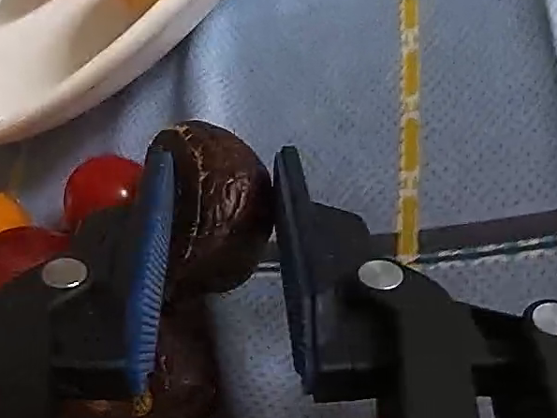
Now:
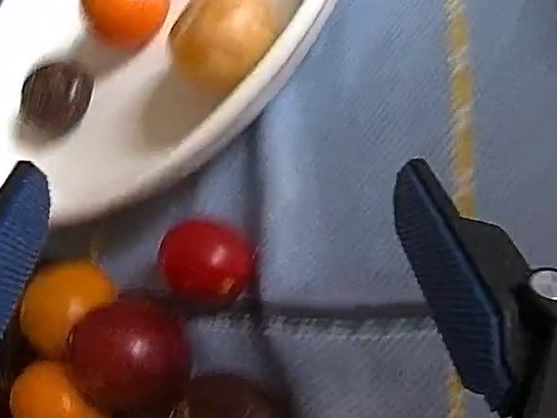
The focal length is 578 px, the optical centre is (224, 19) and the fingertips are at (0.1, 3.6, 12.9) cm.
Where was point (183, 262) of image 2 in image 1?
[87, 193]
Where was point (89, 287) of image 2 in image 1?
out of view
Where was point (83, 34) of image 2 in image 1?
out of view
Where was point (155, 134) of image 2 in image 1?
[82, 57]
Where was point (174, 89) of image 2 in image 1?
[106, 13]
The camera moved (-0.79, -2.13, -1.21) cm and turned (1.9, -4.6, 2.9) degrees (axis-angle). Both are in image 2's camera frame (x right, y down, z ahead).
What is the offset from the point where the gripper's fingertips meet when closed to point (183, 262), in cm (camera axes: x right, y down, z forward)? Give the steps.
Match in image 1: (87, 193)
Lens distortion: too large to triangulate
Depth ≈ 16.3 cm
Right of the camera ≈ -1.2 cm
Down from the camera ≈ 7.3 cm
Offset = (right, down, depth) - fingertips = (-1.2, 7.3, 16.3) - (0.1, 3.6, 12.9) = (-1.3, 3.7, 3.4) cm
Between the fingers? no
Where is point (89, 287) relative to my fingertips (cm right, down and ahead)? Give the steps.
Match in image 1: out of view, so can't triangulate
Depth ≈ 18.3 cm
Right of the camera ≈ -4.7 cm
Down from the camera ≈ 9.4 cm
Offset = (right, down, depth) - fingertips = (-4.7, 9.4, 18.3) - (0.1, 3.6, 12.9) = (-4.8, 5.8, 5.4) cm
Between the fingers? no
